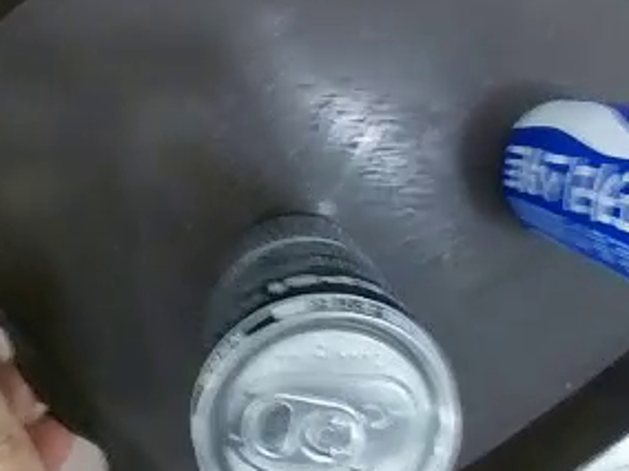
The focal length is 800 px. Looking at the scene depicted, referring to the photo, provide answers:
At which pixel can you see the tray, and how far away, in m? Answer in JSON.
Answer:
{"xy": [127, 133], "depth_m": 0.287}

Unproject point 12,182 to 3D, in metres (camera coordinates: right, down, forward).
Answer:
(-0.113, -0.021, 0.287)

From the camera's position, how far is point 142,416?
313mm

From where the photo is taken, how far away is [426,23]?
29.2 cm

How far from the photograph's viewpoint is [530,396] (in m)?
0.332

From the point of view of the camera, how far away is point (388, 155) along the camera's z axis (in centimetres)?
29.9

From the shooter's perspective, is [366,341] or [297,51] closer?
[366,341]

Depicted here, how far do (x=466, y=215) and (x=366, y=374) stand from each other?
0.136 meters

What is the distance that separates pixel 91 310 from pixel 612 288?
0.214 m

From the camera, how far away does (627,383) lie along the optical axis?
323 millimetres

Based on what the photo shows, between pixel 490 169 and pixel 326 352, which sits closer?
pixel 326 352

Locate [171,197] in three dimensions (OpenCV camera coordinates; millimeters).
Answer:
(-52, -14, 294)

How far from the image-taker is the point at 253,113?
29.1cm

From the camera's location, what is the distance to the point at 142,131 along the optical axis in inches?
11.33

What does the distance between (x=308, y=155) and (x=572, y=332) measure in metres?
0.135

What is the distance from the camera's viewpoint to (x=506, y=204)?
308mm

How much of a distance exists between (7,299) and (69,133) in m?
0.070

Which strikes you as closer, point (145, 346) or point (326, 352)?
point (326, 352)
